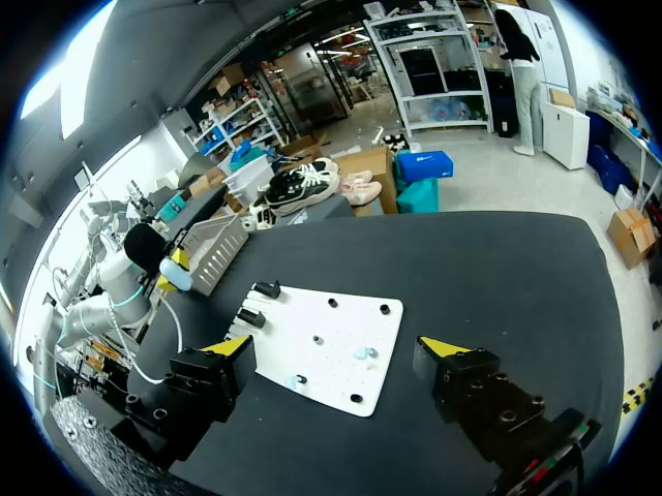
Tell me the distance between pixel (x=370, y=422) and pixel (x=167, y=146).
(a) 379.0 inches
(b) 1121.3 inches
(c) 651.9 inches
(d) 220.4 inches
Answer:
(d)
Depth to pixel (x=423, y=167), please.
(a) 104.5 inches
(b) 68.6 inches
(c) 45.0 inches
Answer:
(c)
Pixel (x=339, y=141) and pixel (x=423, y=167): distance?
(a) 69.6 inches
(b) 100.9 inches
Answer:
(b)
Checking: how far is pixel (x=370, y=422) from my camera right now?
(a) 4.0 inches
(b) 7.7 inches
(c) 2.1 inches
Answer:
(b)
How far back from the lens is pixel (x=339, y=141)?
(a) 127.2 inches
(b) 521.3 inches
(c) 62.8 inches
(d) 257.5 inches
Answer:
(a)
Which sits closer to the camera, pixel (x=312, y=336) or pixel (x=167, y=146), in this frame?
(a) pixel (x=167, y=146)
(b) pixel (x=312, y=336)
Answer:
(b)
